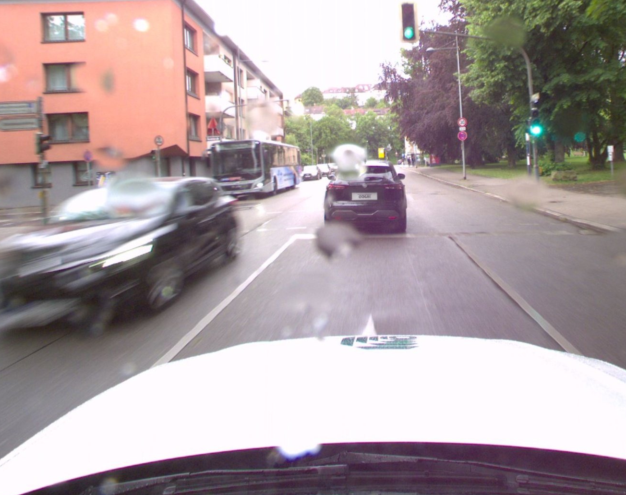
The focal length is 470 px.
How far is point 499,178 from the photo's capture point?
2702 cm

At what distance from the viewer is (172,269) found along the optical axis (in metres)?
5.71

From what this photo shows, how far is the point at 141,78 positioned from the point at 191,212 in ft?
74.9

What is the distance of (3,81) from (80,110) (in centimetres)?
439

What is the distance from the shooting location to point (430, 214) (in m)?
13.0

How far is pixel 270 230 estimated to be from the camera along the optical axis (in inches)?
436

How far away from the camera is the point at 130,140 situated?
2664cm

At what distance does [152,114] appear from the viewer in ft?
86.4

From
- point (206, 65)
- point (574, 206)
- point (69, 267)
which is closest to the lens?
point (69, 267)

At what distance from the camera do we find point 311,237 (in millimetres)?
9675

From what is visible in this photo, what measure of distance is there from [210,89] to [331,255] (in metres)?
31.2

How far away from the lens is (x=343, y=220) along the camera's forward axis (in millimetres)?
9731

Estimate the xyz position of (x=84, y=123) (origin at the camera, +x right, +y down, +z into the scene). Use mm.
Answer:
(-12665, -6989, 27174)

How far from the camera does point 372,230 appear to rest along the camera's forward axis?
9.89 m

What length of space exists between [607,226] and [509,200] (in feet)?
22.9

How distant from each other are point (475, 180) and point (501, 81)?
23.5 feet

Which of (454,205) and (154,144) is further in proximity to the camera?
(154,144)

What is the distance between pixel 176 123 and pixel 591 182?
21.7 metres

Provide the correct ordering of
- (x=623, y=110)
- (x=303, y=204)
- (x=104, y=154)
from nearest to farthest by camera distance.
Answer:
(x=303, y=204) < (x=623, y=110) < (x=104, y=154)

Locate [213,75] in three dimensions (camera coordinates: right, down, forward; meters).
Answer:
(-7.02, -12.01, 32.65)

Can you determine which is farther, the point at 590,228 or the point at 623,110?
the point at 623,110

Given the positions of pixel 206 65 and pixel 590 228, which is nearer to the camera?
pixel 590 228

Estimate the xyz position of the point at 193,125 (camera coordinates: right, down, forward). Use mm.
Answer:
(-7676, -7874, 30701)
